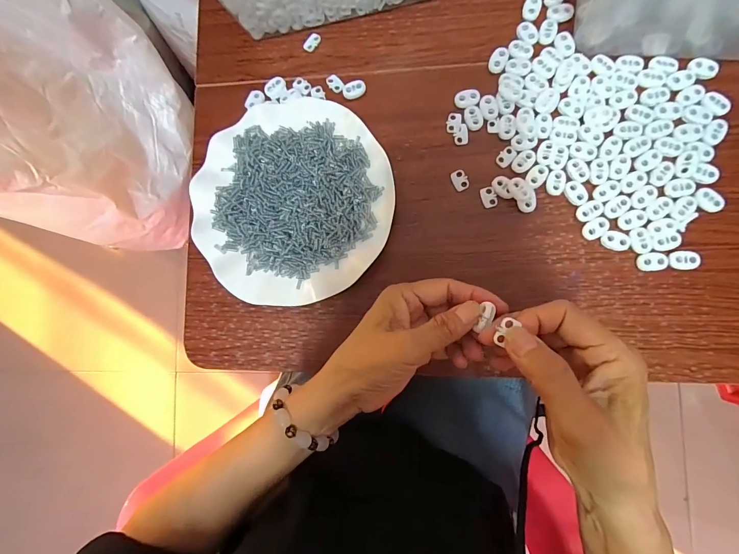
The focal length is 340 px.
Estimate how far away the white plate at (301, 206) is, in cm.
32.1
